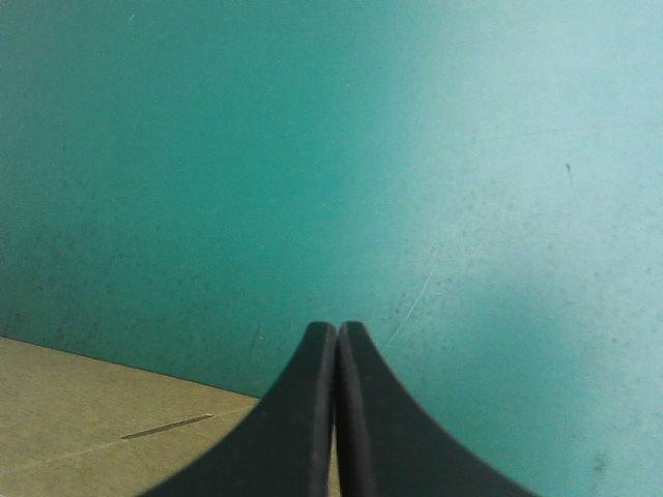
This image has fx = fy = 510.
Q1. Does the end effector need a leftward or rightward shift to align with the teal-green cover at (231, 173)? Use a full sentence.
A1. To reach the teal-green cover at (231, 173), the hand has to go left.

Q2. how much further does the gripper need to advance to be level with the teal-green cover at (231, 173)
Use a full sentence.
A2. The forward distance from the fingertips along the gripper's pointing direction to the teal-green cover at (231, 173) is 22.1 cm.

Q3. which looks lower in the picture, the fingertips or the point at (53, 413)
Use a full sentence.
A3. The point at (53, 413) is lower in the picture.

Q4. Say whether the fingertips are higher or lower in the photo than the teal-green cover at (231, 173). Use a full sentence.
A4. The fingertips are lower in the photo.

